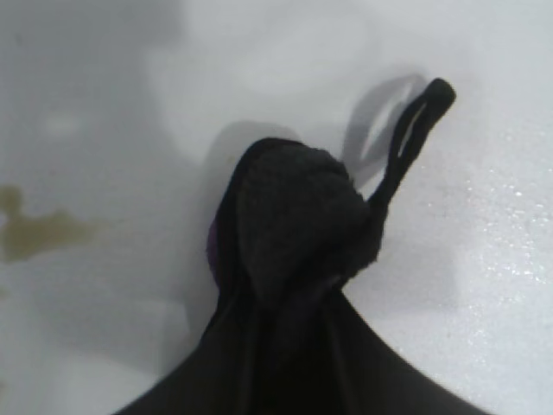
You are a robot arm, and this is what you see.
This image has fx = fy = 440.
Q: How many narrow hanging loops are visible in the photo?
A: One
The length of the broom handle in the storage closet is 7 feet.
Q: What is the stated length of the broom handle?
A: 7 feet
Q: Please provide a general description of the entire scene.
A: A bunched, dark fabric item with a narrow loop lies against a pale, glossy surface, near the dark gripper at the bottom of the view. A brownish stain is visible on the surface at the left, and the image is somewhat blurry.
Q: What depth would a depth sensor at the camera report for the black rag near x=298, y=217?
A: about 10.7 cm
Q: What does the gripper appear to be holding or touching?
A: A dark cloth item
